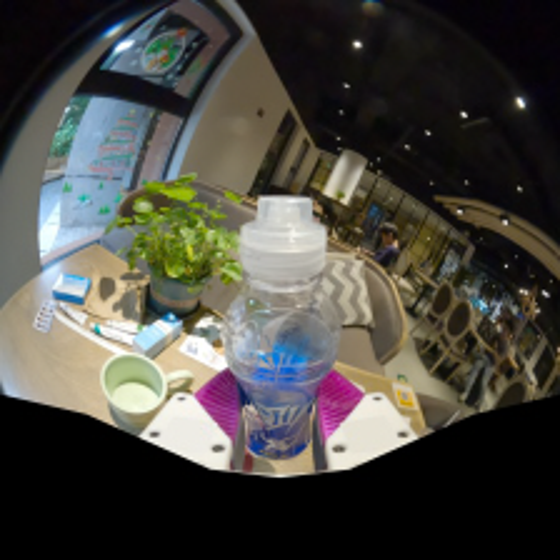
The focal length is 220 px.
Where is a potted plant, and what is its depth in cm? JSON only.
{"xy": [181, 241], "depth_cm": 37.3}
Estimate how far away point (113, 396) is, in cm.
22.8
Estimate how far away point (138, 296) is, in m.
0.41
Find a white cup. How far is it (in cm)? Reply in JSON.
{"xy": [136, 386], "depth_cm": 27.0}
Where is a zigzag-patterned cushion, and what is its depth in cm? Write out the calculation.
Position in the image: (346, 286)
Edges: (341, 261), (351, 323)
Size in pixels = √((351 - 341)² + (323 - 261)²) = 63 px
Physical size ≈ 36.7 cm
Distance from the camera = focal length · physical size / size in pixels = 220 · 36.7 / 63 = 128.2 cm
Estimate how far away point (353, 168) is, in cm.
439.2
